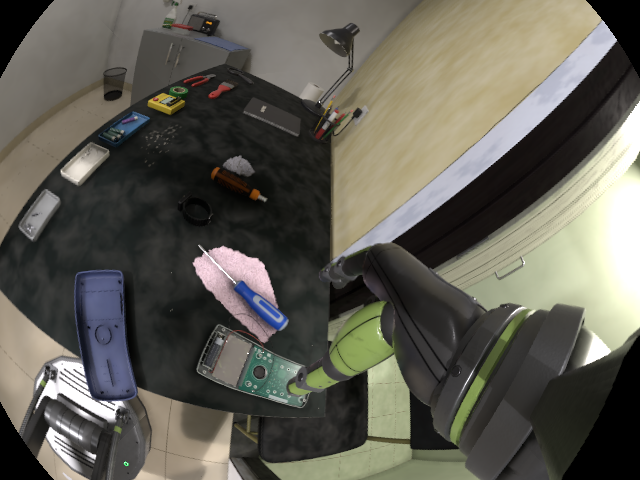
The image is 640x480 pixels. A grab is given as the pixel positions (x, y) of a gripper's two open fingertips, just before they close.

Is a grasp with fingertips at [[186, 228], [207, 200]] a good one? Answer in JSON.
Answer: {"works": true}

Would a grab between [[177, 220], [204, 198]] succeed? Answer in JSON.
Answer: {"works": true}

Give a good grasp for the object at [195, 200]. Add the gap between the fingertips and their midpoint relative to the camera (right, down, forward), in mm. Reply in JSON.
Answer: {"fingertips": [[175, 201], [213, 228]], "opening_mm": 88, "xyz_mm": [-220, -44, 329]}

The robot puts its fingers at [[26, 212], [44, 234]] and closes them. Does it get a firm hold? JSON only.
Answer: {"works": true}

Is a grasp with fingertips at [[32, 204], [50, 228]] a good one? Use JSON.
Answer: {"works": true}

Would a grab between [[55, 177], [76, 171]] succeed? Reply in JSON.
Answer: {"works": true}

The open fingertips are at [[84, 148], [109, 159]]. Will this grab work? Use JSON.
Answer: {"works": true}

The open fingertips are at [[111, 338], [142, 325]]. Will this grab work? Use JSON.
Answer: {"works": true}

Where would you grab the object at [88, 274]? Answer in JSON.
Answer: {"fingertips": [[68, 330], [97, 347]]}

